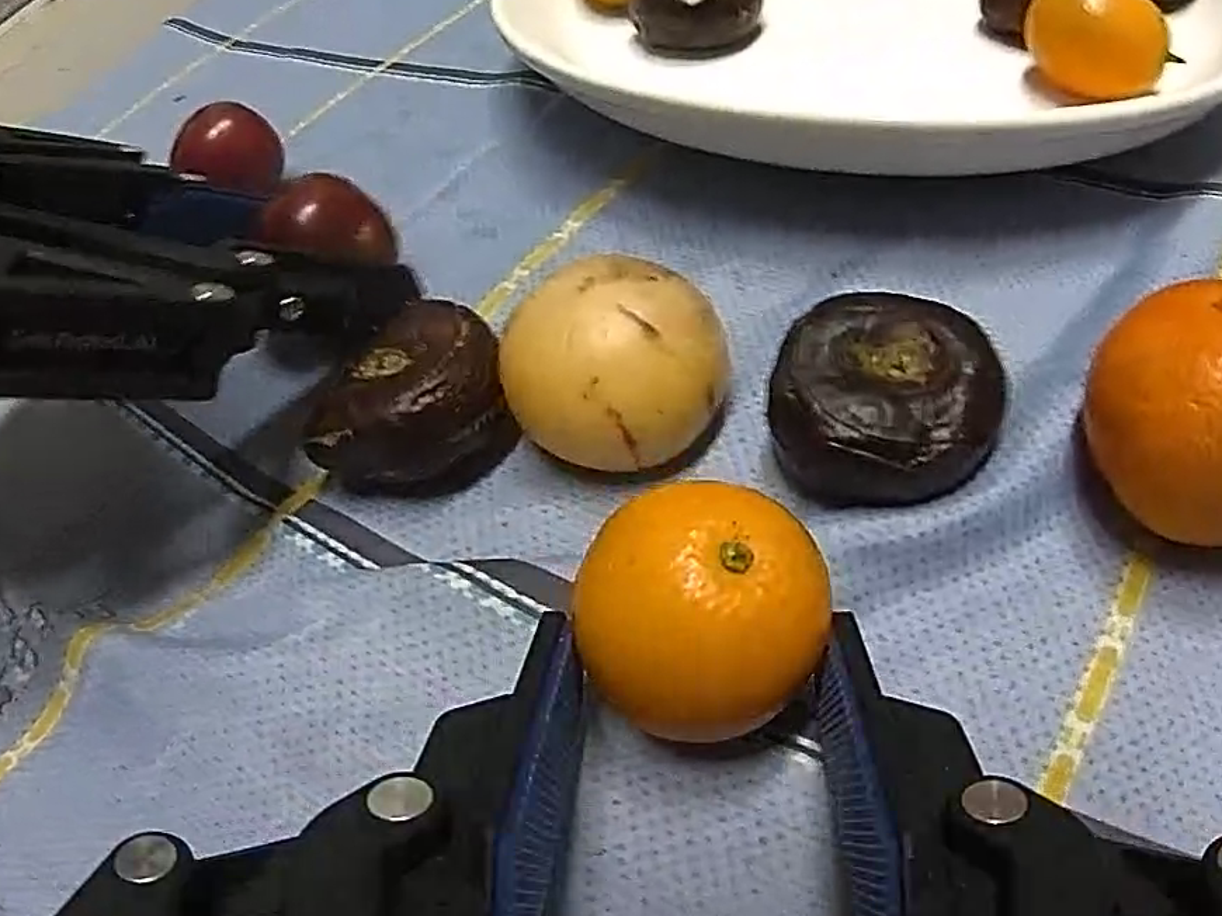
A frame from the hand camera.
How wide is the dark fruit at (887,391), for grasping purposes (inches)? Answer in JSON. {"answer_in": 1.6}
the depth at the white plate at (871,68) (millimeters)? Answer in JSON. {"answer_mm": 237}
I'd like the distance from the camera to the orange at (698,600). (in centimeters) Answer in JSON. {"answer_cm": 10.2}
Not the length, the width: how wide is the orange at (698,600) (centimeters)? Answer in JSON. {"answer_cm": 3.3}
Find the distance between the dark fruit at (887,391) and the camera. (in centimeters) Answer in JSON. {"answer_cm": 14.1}
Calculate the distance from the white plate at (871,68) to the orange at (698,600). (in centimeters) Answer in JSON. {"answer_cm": 19.1}
